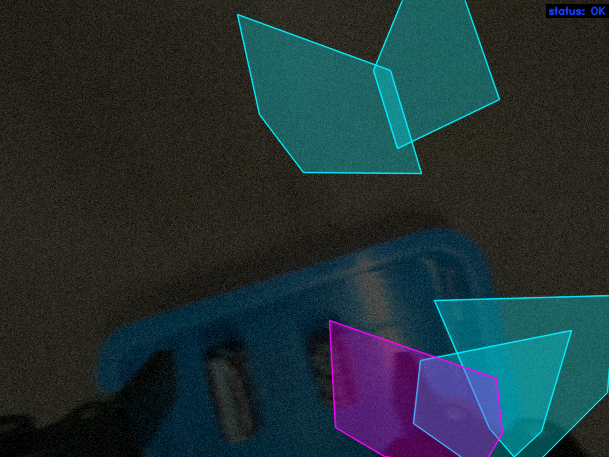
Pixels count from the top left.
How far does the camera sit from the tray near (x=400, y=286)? About 26.6 centimeters.
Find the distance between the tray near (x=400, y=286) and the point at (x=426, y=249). Approximately 4.5 centimeters.
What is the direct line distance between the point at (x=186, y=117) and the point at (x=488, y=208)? About 21.8 centimeters, straight-line.
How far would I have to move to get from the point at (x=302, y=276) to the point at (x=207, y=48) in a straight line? About 15.9 centimeters, straight-line.
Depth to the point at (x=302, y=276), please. 23.0 centimeters.
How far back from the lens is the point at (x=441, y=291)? 26.7 centimeters, roughly.
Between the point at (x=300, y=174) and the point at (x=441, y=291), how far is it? The distance is about 13.2 centimeters.
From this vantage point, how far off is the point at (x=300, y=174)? I'd say 25.2 centimeters.
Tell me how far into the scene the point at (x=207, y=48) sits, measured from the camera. Roughly 23.6 centimeters.
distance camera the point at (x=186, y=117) About 24.2 centimeters from the camera.
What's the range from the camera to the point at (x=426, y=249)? Looks like 23.2 centimeters.
